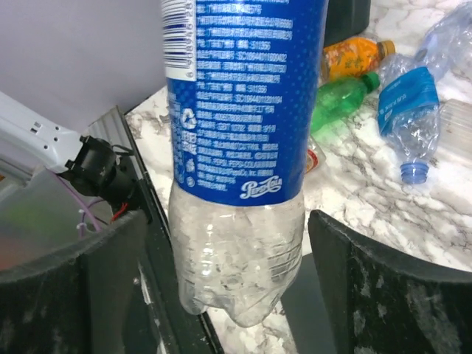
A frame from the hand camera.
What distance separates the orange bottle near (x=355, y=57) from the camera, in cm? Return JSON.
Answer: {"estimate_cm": 47.1}
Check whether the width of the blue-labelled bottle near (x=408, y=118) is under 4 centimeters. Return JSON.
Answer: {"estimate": false}
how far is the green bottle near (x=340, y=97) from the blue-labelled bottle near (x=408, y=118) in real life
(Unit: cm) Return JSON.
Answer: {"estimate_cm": 10.3}
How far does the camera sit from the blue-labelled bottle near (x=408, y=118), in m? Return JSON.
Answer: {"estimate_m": 0.385}
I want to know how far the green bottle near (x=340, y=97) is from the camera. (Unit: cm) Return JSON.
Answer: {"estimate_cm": 44.4}
